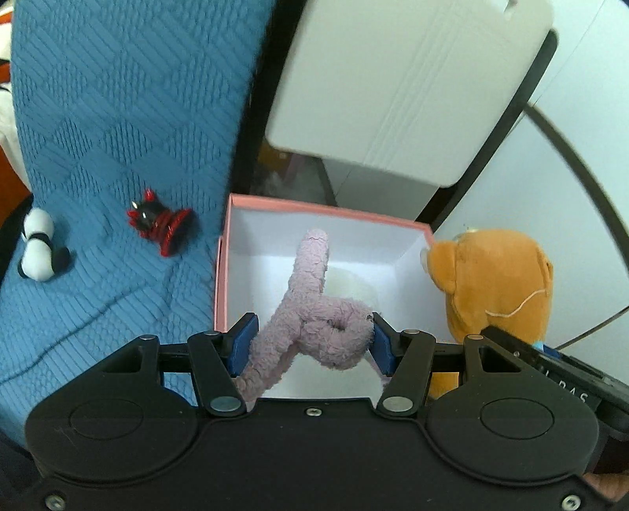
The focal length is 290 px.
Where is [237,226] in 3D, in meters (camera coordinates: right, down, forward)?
(-0.098, -0.027, 0.370)

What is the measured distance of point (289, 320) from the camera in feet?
0.447

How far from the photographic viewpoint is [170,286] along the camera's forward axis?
367 millimetres

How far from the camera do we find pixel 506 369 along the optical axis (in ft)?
0.235

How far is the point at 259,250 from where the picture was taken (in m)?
0.426

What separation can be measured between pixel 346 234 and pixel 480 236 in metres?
0.238

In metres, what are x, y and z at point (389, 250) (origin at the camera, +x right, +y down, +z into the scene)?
(0.120, 0.003, 0.464)

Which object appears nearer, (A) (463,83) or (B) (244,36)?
(B) (244,36)

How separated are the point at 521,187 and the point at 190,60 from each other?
0.503 metres

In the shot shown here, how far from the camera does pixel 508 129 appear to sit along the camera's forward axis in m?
0.322

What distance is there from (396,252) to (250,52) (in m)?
0.364

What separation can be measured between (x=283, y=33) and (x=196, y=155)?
0.178 m

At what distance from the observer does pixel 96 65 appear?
0.695ft

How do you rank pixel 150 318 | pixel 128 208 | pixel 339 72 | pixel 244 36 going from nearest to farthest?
pixel 244 36 → pixel 339 72 → pixel 150 318 → pixel 128 208

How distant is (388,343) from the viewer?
10.4 cm

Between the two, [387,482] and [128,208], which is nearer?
[387,482]

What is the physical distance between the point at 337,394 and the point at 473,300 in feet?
0.844

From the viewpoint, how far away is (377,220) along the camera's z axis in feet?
1.336

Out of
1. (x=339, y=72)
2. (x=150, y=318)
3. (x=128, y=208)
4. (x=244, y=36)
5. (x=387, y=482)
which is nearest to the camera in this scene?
(x=387, y=482)

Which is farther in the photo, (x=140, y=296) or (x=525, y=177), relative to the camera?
(x=525, y=177)

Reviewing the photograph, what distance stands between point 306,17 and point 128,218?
0.364 m

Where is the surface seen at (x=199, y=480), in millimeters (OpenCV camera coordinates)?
(-20, 40, 36)

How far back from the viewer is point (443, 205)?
44.0 centimetres
